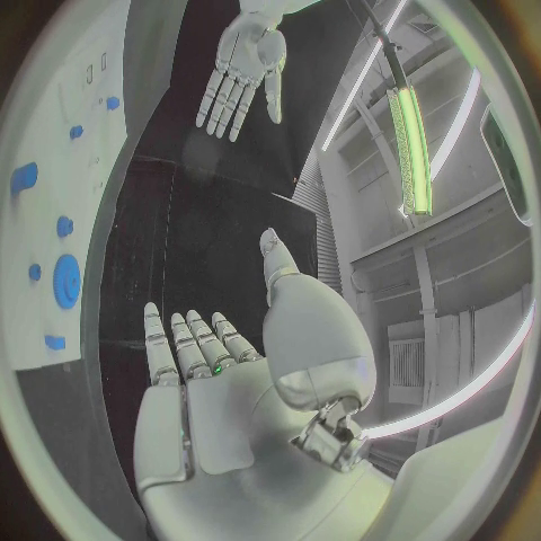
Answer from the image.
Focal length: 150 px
How far does the camera sit from the spot at <202, 169>? Tell me briefly.
=> Roughly 0.797 meters from the viewpoint.
Where along the depth axis is the spot at <148, 174>, counting from the camera? Tell me briefly.
=> 0.624 meters or so.
Checking: how far is the spot at <174, 215> from the spot at <265, 211>? Answer in a sentence.
=> They're about 0.571 meters apart.
